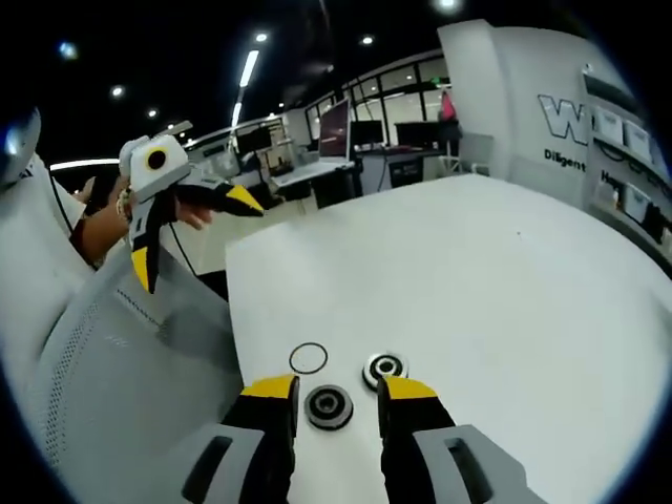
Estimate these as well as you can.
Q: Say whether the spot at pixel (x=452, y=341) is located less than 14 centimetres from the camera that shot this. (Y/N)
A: N
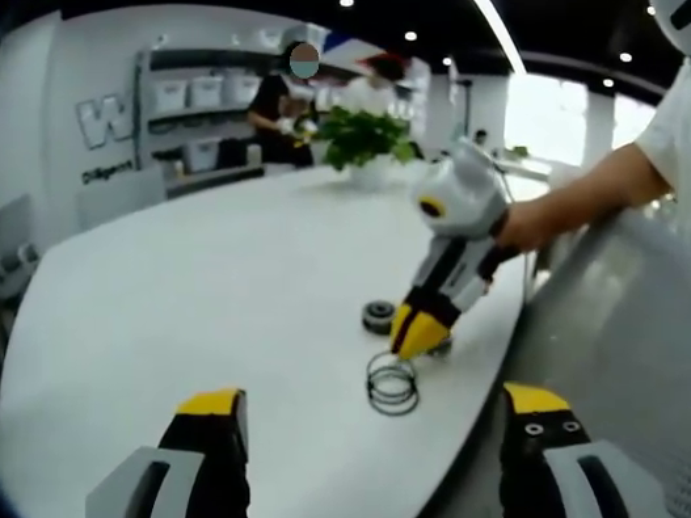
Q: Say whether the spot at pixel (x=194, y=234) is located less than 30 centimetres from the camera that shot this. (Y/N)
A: N
